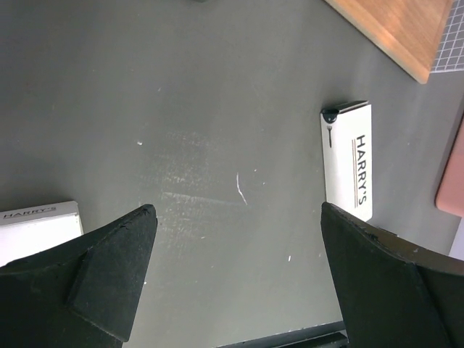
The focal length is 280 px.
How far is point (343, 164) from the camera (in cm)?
34.8
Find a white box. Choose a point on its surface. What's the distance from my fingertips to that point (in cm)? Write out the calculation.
Where the fingertips would meet: pixel (237, 211), depth ≈ 14.9 cm
White box: pixel (345, 122), depth ≈ 33.4 cm
Forward = object depth - fingertip depth = 33.4 - 14.9 = 18.5 cm
Right of the fingertips ≈ 12.9 cm
Down from the fingertips ≈ -8.0 cm
Distance = √(forward² + right² + down²) = √(18.5² + 12.9² + (-8.0)²) = 23.9 cm
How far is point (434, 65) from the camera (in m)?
0.440
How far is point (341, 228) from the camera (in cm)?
11.8
